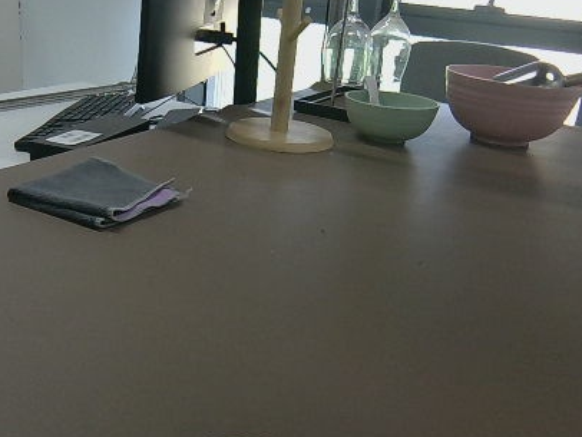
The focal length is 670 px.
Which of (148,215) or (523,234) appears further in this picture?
(523,234)

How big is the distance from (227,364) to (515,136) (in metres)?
0.730

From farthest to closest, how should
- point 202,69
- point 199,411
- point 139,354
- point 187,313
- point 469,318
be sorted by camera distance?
point 202,69 > point 469,318 > point 187,313 > point 139,354 > point 199,411

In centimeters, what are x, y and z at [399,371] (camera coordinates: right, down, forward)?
(6.6, 9.4, 41.5)

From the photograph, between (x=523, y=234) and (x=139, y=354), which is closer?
(x=139, y=354)

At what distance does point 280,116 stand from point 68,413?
0.649 metres

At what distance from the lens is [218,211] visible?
642 millimetres

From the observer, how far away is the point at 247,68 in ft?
3.844

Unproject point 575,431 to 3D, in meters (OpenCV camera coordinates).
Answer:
(0.156, 0.118, 0.379)

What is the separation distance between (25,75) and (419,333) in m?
2.109

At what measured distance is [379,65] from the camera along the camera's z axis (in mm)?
1201

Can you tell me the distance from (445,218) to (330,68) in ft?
1.833

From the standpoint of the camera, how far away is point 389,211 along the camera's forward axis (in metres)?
0.693

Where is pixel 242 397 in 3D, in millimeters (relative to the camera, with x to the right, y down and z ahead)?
(-27, 100, 370)

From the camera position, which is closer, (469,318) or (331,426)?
(331,426)

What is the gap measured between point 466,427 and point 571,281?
252mm

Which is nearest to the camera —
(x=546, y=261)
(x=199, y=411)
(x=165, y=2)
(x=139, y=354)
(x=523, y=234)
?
(x=199, y=411)

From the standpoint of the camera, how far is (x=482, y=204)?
750 millimetres

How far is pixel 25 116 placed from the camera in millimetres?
1340

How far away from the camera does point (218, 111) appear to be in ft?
3.498

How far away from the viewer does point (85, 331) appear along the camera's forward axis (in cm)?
41.2

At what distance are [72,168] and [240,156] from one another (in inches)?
8.91

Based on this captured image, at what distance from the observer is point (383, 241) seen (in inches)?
24.21
